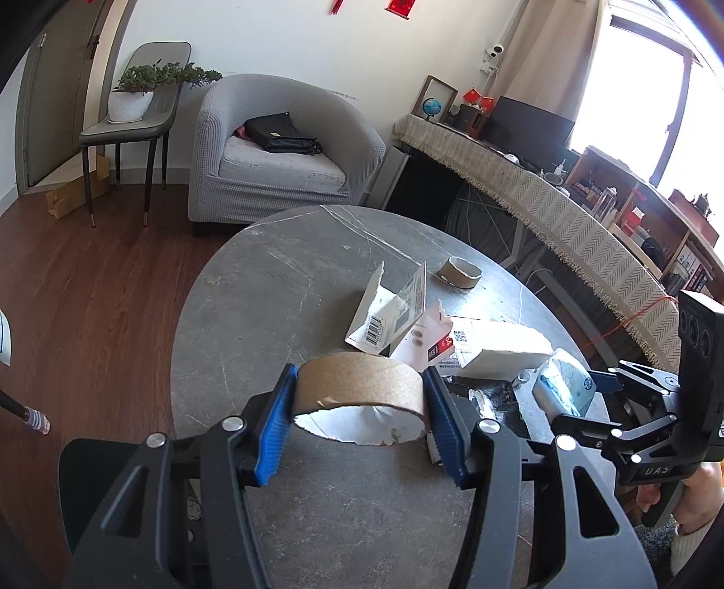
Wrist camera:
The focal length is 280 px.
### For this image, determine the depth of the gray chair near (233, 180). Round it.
about 81 cm

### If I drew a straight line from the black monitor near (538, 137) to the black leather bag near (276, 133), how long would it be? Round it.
about 130 cm

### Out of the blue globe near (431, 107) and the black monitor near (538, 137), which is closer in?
the black monitor

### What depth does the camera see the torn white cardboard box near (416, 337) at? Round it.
about 21 cm

